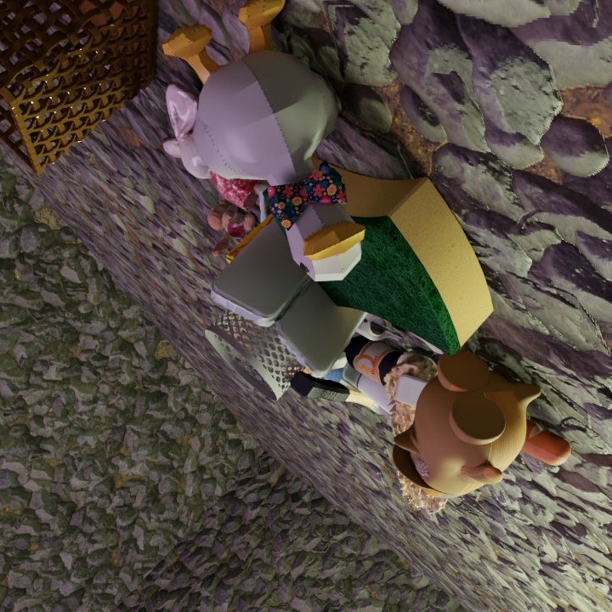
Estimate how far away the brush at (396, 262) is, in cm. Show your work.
Opposite edges: (425, 177), (426, 342)
Real span across the line of sight ≈ 18.8 cm
Span in pixels = √((426 - 425)² + (342 - 177)²) = 165 px
Focal length ≈ 780 px
Distance from the camera = focal length × real span / span in pixels = 780 × 18.8 / 165 = 88.9 cm
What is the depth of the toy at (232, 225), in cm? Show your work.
Opposite edges: (223, 200), (223, 254)
Real span across the line of sight ≈ 8.8 cm
Span in pixels = 254 - 200 = 54 px
Distance from the camera = focal length × real span / span in pixels = 780 × 8.8 / 54 = 127.1 cm
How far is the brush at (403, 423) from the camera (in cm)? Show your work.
Opposite edges: (410, 351), (422, 511)
Real span across the line of sight ≈ 24.4 cm
Span in pixels = √((422 - 410)² + (511 - 351)²) = 160 px
Distance from the camera = focal length × real span / span in pixels = 780 × 24.4 / 160 = 119.0 cm
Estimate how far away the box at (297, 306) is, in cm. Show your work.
Opposite edges: (233, 258), (342, 354)
Real span across the line of sight ≈ 18.8 cm
Span in pixels = √((342 - 233)² + (354 - 258)²) = 145 px
Distance from the camera = focal length × real span / span in pixels = 780 × 18.8 / 145 = 101.1 cm
